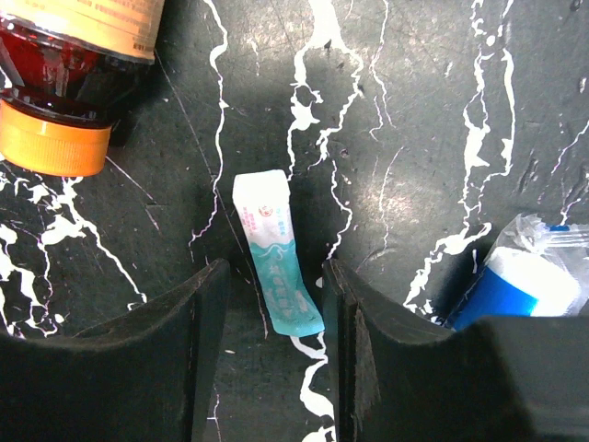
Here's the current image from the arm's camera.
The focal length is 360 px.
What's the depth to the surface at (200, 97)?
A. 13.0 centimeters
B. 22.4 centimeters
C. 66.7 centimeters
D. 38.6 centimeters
A.
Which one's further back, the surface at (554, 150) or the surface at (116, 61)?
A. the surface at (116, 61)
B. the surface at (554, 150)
B.
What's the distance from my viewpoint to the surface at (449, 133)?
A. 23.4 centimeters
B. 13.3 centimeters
B.
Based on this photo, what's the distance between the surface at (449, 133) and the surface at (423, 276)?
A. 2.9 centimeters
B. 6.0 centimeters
B.
